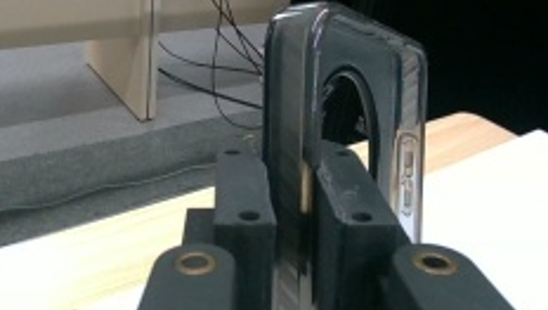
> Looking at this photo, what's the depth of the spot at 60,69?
83 inches
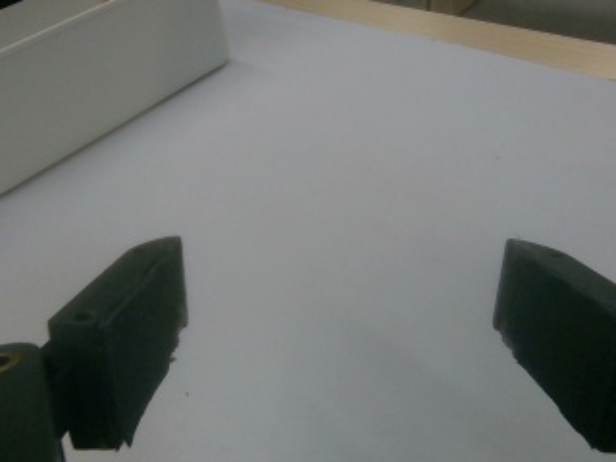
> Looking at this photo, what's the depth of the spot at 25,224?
12 inches
